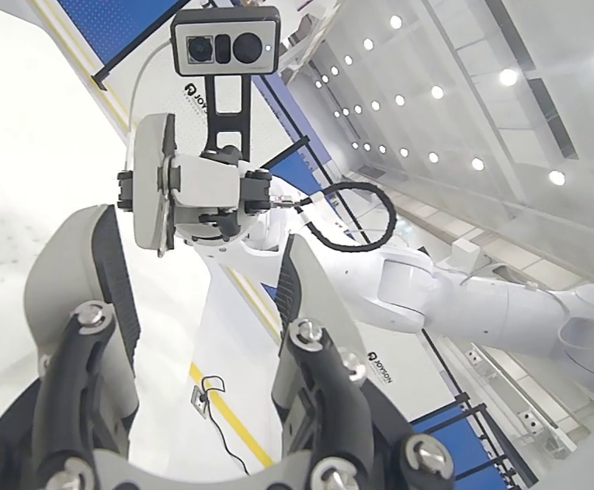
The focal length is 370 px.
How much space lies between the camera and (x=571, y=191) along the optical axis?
555.4 centimetres

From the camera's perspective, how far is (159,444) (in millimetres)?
350

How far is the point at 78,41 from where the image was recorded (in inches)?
104.58

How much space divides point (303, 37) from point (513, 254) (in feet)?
17.348

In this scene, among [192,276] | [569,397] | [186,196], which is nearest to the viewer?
[186,196]

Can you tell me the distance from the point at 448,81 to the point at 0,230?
660.2cm

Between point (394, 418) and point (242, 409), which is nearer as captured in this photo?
point (394, 418)

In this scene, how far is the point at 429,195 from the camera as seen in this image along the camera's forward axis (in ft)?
26.111

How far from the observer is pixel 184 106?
2.903 metres

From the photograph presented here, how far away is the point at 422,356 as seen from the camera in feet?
11.933

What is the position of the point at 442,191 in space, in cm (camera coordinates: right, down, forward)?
(270.2, -101.2, 772.8)

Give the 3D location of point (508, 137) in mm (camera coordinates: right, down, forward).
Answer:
(2906, -1495, 5817)

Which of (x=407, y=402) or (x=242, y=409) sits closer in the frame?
(x=242, y=409)

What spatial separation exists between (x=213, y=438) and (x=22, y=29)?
192.3 centimetres

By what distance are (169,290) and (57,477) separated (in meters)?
0.522

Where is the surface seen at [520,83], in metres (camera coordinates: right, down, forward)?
(2.709, -1.976, 5.078)

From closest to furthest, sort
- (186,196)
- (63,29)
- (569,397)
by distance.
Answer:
(186,196)
(63,29)
(569,397)

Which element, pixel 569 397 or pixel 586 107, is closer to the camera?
pixel 586 107

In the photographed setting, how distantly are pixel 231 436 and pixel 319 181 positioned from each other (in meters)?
2.035

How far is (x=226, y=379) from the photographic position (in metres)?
2.329

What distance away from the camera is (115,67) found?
2.764 metres

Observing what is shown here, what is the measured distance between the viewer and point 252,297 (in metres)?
3.543

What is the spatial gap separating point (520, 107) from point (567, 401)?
388.7 cm
